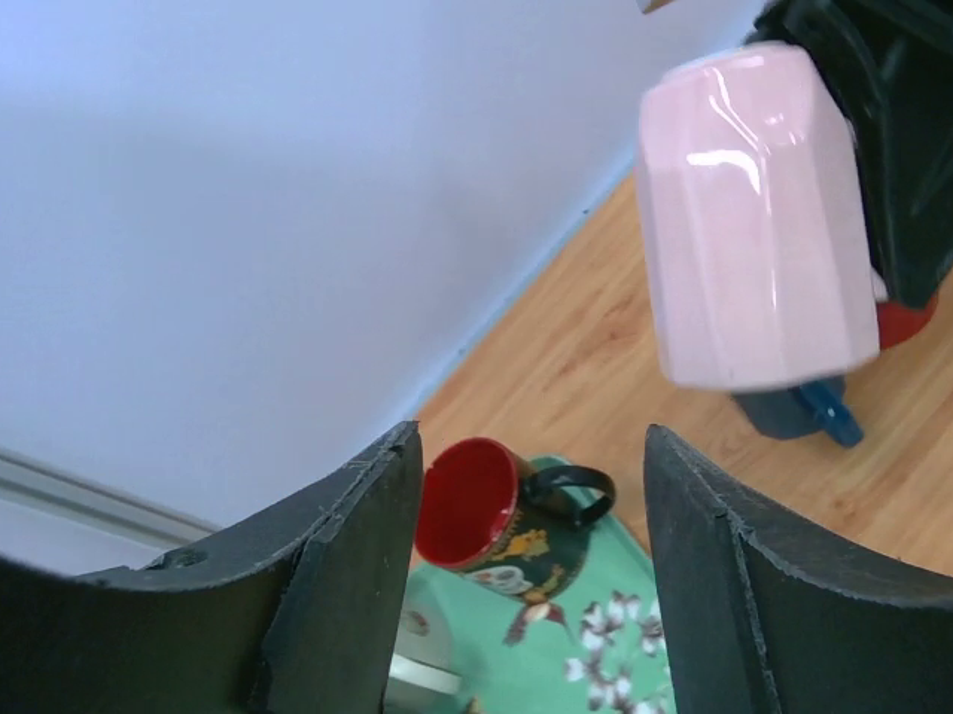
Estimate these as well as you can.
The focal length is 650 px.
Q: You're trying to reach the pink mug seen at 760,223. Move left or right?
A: right
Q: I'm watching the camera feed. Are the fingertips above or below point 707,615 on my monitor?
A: above
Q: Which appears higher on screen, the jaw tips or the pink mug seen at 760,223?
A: the pink mug seen at 760,223
